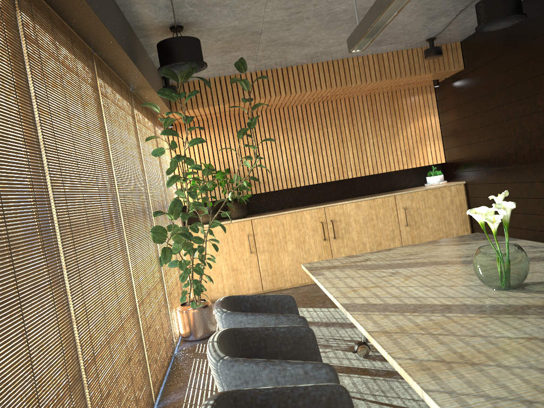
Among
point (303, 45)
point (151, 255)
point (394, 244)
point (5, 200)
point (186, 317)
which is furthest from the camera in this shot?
point (394, 244)

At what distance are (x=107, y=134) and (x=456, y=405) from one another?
3.39 metres

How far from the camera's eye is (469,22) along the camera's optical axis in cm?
642

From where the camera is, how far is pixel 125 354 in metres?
3.41

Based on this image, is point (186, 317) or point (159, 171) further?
point (159, 171)

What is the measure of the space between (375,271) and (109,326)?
1.99m

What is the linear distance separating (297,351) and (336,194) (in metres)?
6.00

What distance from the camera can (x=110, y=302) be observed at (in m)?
3.26

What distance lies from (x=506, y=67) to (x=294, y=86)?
2968 mm

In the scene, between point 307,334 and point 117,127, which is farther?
point 117,127

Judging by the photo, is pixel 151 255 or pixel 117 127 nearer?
pixel 117 127

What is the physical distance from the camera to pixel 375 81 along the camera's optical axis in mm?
7345

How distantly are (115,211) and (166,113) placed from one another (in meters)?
1.50

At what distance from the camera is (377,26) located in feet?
12.9

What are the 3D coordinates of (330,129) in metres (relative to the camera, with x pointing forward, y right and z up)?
(8.45, 1.05, 1.33)

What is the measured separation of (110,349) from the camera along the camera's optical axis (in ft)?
10.1

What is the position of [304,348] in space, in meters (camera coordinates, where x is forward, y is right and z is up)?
(2.89, 0.20, -0.89)

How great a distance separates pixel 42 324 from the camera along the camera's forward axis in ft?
7.09

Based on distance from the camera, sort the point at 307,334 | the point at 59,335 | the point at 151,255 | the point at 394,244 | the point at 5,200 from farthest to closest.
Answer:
1. the point at 394,244
2. the point at 151,255
3. the point at 307,334
4. the point at 59,335
5. the point at 5,200

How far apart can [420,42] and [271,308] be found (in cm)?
515

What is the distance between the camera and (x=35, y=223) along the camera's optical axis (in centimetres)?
247

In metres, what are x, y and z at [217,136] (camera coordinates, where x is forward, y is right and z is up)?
(8.29, -0.96, 1.19)

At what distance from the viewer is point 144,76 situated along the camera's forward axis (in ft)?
16.2
